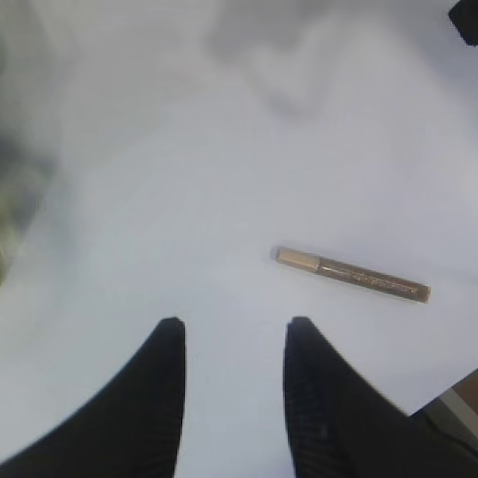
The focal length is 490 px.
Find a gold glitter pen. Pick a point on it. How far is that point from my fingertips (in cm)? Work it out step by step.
Where the fingertips would meet: at (236, 351), depth ≈ 12.0 cm
Gold glitter pen: at (388, 284), depth ≈ 39.0 cm
Ahead = object depth - fingertip depth = 39.0 - 12.0 = 27.0 cm
Right of the fingertips ≈ 12.6 cm
Down from the fingertips ≈ 1.7 cm
Total distance = √(ahead² + right² + down²) = √(27.0² + 12.6² + 1.7²) = 29.8 cm
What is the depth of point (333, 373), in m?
0.090
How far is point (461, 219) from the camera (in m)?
0.410
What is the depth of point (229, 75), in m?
0.385
